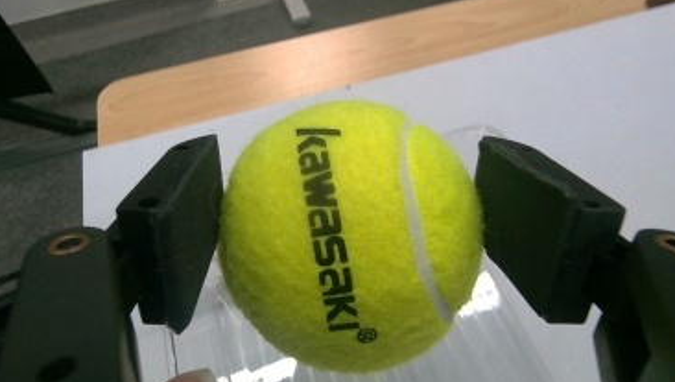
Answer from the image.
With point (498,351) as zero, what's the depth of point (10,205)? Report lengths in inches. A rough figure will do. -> 33
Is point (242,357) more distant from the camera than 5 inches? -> yes
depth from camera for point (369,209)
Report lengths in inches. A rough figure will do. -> 3
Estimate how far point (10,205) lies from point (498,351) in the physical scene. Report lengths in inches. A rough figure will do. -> 51
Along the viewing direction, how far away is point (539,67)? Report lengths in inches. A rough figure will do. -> 13
